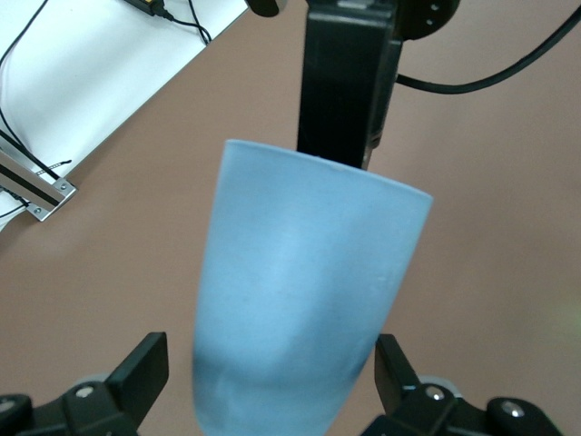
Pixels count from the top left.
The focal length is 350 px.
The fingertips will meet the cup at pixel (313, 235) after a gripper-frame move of 17 mm right, 61 mm up and 41 mm back.
